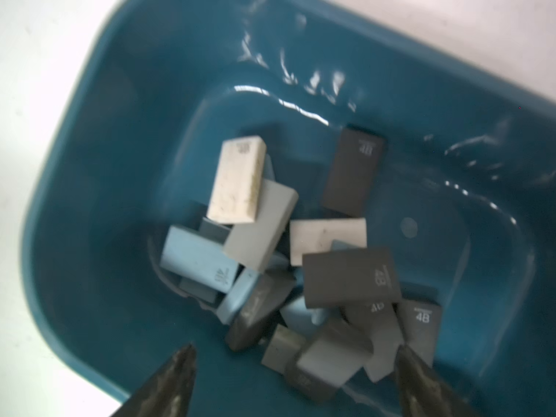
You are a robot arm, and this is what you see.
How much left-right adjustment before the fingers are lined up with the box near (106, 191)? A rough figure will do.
Approximately 10 cm to the left.
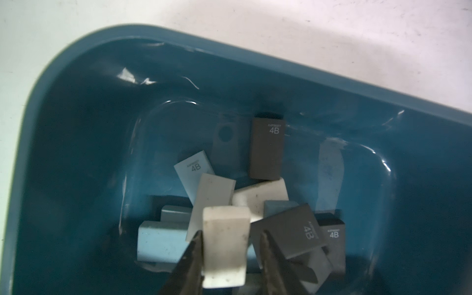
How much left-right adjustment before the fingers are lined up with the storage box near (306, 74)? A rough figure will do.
Approximately 3 cm to the right.
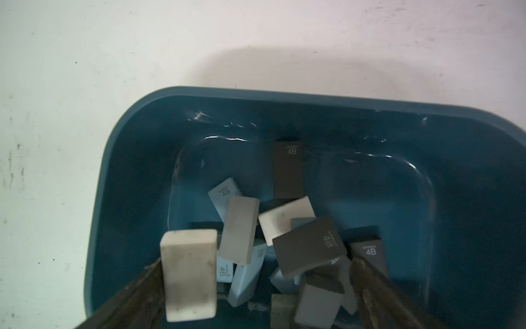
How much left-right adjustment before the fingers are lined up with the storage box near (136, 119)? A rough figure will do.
Approximately 8 cm to the left.
